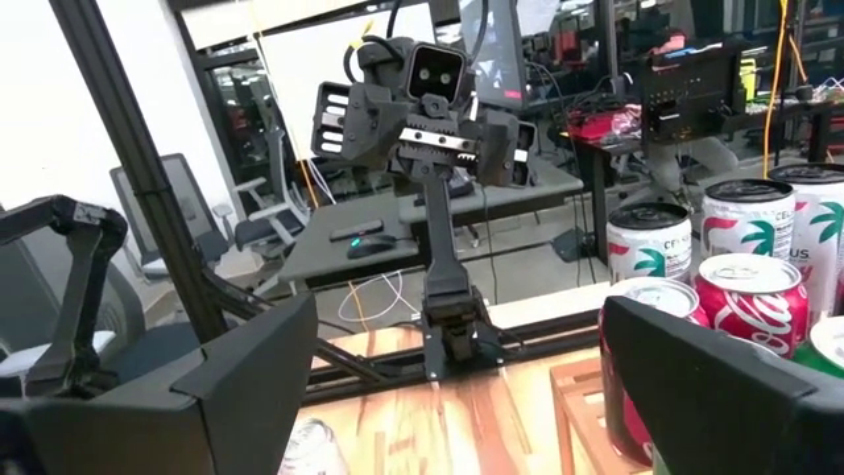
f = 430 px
**If columns are counted from the image's right edge, is the red cola can @ column 661, row 292's column number minus the green can @ column 819, row 354's positive or negative?**
positive

**From the camera's own point of view, is the red cola can @ column 661, row 292 toward its right or left?**
right

**From which side should air be blown at the green can @ column 819, row 354 to move it away from the photo's middle, left or right?**
left

